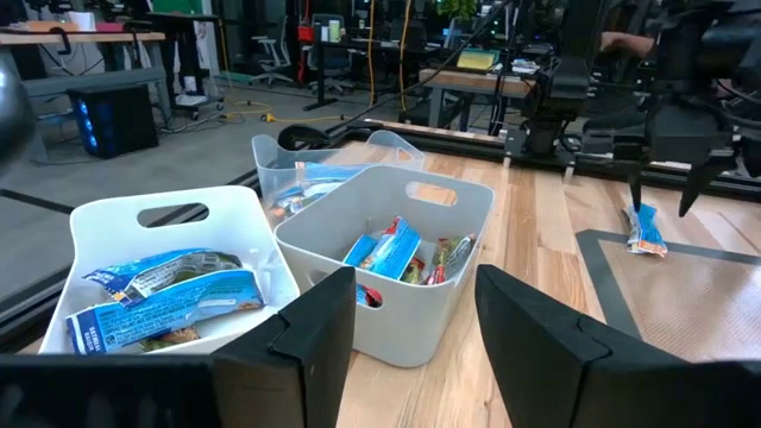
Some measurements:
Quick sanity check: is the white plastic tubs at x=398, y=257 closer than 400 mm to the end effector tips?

yes

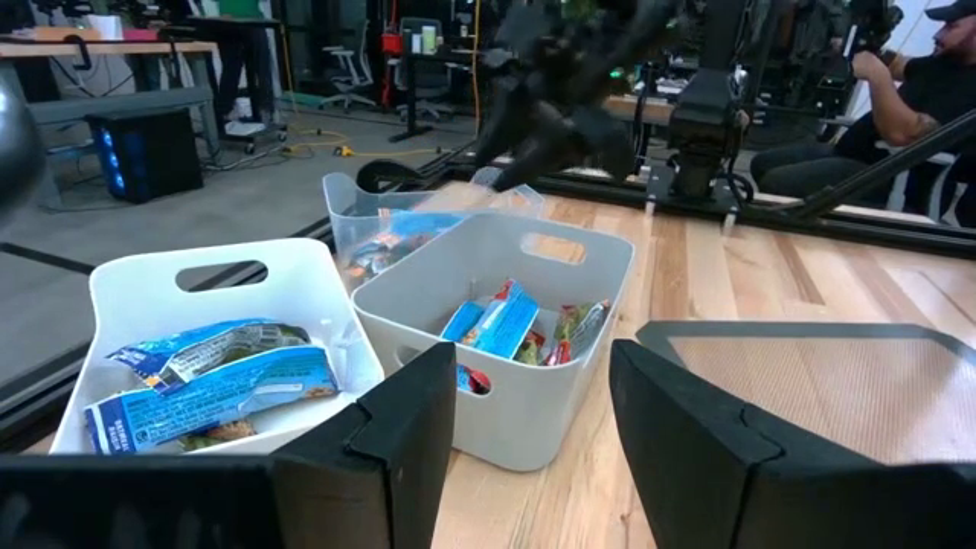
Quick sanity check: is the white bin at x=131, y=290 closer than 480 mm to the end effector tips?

yes

